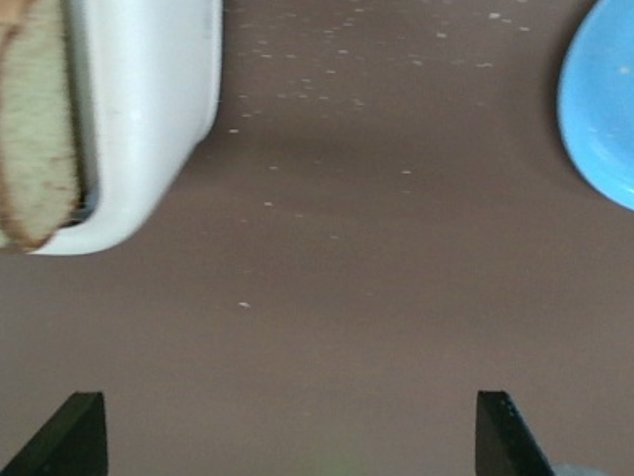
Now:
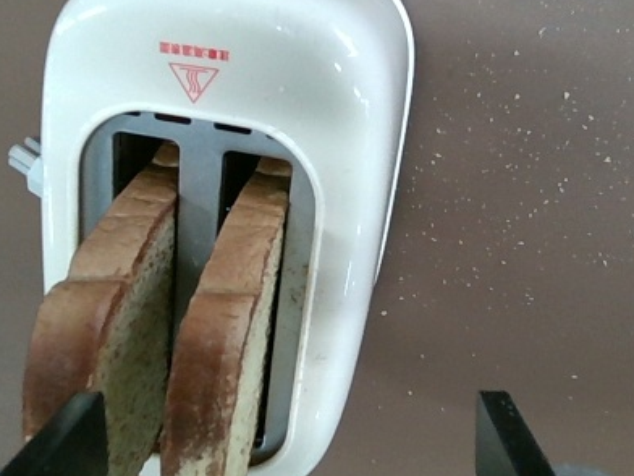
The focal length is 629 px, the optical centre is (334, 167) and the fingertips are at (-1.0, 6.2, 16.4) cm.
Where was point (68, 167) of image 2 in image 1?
out of view
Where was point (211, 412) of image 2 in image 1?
out of view
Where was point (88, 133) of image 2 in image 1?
out of view
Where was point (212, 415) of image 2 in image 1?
out of view
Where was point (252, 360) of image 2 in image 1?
[33, 96]
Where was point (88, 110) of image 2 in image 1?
out of view
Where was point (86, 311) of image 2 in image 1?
out of view
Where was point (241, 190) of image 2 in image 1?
out of view
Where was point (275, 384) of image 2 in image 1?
[88, 146]
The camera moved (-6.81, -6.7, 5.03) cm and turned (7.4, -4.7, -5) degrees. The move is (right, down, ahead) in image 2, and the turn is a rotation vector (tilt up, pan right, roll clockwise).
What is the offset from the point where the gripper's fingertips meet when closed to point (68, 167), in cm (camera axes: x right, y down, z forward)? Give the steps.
Match in image 1: out of view, so can't triangulate
Depth by eye ≈ 22.6 cm
Right of the camera = (x - centre x) × depth / focal length = (68 - 334) × 22.6 / 629 = -9.6 cm
Down from the camera = (y - centre y) × depth / focal length = (167 - 167) × 22.6 / 629 = 0.0 cm
From the fingertips = (right, down, depth) - fingertips = (-9.6, 0.0, 22.6) - (-1.0, 6.2, 16.4) = (-8.6, -6.2, 6.2) cm
Would the fingertips close on that exact spot? no
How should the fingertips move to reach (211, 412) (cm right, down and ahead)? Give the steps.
Match in image 1: out of view, so can't triangulate
Depth by eye ≈ 16.6 cm
Right of the camera = (x - centre x) × depth / focal length = (211 - 334) × 16.6 / 629 = -3.2 cm
Down from the camera = (y - centre y) × depth / focal length = (412 - 167) × 16.6 / 629 = 6.5 cm
From the fingertips = (right, down, depth) - fingertips = (-3.2, 6.5, 16.6) - (-1.0, 6.2, 16.4) = (-2.2, 0.3, 0.2) cm
Would the fingertips close on that exact spot? maybe
